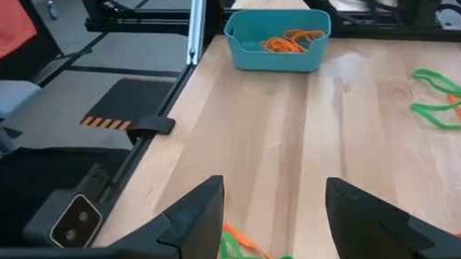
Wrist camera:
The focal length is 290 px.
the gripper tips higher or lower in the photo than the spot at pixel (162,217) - Higher.
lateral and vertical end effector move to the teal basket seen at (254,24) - 0.3 centimeters left / 6.2 centimeters up.
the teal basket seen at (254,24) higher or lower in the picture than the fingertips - Higher.
